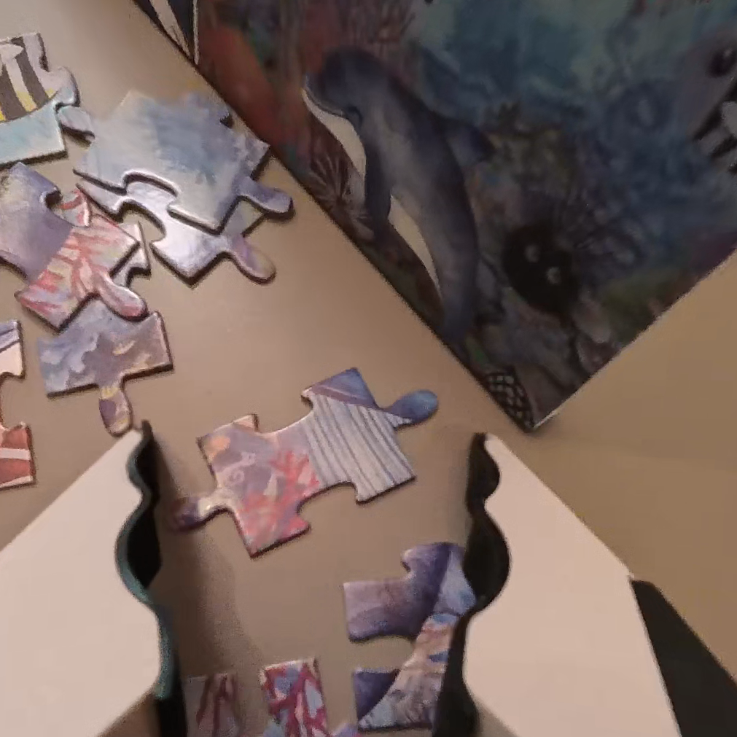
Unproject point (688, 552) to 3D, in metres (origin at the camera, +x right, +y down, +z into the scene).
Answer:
(0.080, 0.048, 0.150)

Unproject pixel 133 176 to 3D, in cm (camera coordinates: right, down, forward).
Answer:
(-7.0, -5.3, 18.0)

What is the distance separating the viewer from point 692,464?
0.160 meters

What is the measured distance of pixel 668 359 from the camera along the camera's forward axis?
0.569 ft

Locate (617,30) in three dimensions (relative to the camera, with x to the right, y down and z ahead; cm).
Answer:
(3.6, -4.8, 10.4)

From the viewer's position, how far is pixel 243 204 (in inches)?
7.13

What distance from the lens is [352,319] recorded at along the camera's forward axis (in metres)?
0.170

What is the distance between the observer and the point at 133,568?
0.291 ft

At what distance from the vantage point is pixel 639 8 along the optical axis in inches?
3.96

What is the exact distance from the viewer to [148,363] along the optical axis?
0.511 feet

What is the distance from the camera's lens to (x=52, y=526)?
0.294 feet

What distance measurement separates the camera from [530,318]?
141 millimetres
